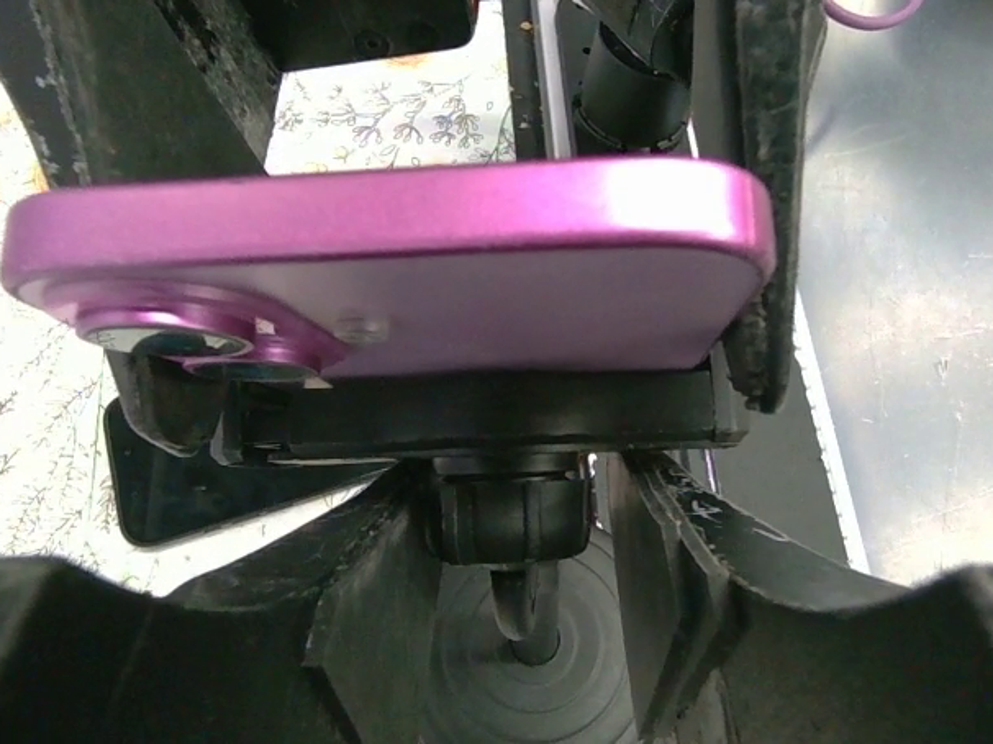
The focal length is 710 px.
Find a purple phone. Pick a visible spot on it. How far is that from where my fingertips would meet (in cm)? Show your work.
Where the fingertips would meet: at (528, 447), depth ≈ 14.9 cm
Purple phone: at (577, 264), depth ≈ 5.8 cm
Ahead = object depth − fingertip depth = 5.8 − 14.9 = -9.1 cm
Right of the fingertips ≈ 0.5 cm
Down from the fingertips ≈ -2.6 cm
Total distance = √(ahead² + right² + down²) = √((-9.1)² + 0.5² + (-2.6)²) = 9.5 cm
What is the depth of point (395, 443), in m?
0.107
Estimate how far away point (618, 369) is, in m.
0.104
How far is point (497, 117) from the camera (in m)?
0.418
